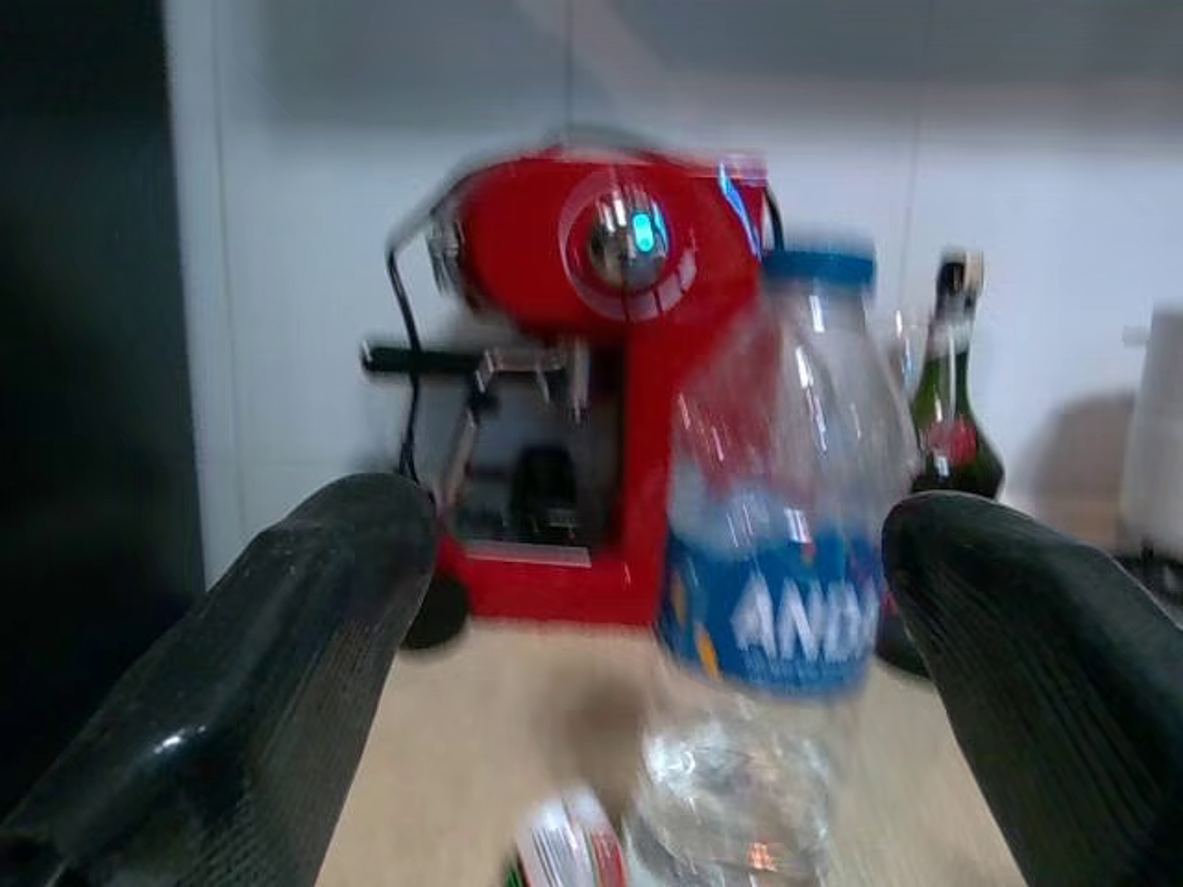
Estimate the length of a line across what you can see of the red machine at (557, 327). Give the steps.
Real size ≈ 28.2 cm
Edge pixels: (484, 616), (603, 147)
Size in pixels = √((603 - 484)² + (616 - 147)²) = 484 px
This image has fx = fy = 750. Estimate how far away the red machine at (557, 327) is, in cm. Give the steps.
Depth = focal length × real size / size in pixels = 750 × 28.2 / 484 = 43.7 cm
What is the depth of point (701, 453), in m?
0.195
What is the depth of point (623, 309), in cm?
42.3
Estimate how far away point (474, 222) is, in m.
0.422
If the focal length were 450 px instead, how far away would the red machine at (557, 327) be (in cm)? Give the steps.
Depth = focal length × real size / size in pixels = 450 × 28.2 / 484 = 26.2 cm
